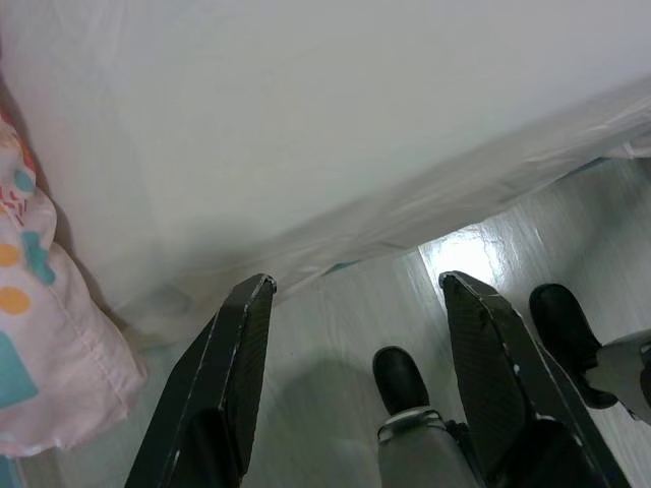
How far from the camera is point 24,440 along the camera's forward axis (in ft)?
0.79

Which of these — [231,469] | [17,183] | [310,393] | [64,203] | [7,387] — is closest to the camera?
[231,469]

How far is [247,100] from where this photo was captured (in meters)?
0.26

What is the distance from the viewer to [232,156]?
270 mm

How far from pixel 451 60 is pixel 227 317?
213 millimetres

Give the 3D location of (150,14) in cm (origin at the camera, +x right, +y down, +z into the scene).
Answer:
(-12.0, -15.3, 27.8)

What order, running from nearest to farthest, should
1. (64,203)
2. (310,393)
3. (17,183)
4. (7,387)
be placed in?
(7,387)
(17,183)
(64,203)
(310,393)

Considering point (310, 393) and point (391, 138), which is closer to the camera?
point (391, 138)

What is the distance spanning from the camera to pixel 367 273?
0.69 metres

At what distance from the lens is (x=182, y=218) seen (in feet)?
0.91

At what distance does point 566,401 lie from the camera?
0.222ft

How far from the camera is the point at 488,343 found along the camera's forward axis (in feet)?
0.27

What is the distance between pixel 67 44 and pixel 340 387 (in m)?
0.58

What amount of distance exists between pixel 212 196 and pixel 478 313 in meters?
0.22

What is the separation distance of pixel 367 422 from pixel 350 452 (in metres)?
0.06

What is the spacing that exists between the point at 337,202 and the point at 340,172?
19 millimetres

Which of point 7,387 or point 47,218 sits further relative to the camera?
point 47,218

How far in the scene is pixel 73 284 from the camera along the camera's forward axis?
0.834 ft

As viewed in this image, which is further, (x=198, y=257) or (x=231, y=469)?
(x=198, y=257)

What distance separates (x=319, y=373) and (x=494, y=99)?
547 millimetres

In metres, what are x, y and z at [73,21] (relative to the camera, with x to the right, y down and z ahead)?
(-0.180, -0.155, 0.292)

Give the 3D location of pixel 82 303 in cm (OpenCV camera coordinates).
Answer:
(-14.9, 3.9, 25.0)

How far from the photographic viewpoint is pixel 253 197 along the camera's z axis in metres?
0.27
